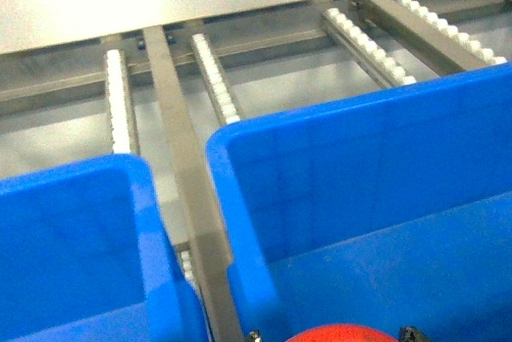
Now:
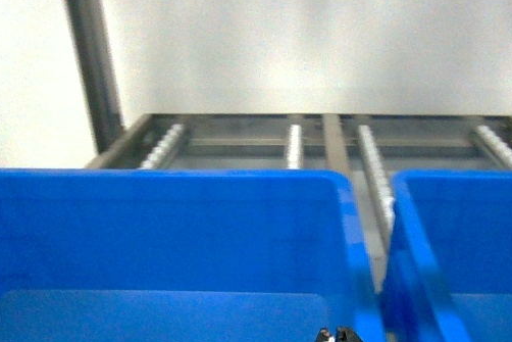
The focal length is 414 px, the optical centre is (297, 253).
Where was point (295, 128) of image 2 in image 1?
[112, 55]
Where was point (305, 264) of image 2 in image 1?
[140, 270]
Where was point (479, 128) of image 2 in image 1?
[329, 12]
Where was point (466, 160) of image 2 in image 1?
[324, 53]
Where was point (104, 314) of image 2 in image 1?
out of view
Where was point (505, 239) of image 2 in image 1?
[368, 176]
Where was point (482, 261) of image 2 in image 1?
[350, 205]
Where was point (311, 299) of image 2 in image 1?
hidden
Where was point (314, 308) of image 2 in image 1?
hidden
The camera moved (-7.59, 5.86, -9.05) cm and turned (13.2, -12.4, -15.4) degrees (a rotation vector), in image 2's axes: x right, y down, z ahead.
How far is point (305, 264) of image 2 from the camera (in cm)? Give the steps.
In image 1: (140, 270)
Lens distortion: small
Corrected for the turn = (140, 270) rotated by (-13.2, 12.4, 15.4) degrees = (221, 334)
Parallax in x = 221 - 305 = -84 px
Pixels from centre = 221 - 297 = -76 px
Depth = (focal length · move right - pixels from centre · move ahead) / parallax = (414 · (-7.59) - (-76) · (-9.05)) / (-84) = (-3142.26 - 687.8) / (-84) = -3830.06 / (-84) = 45.6 cm
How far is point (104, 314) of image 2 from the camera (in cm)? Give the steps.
In image 1: out of view, so can't triangulate
Depth ≈ 46.3 cm
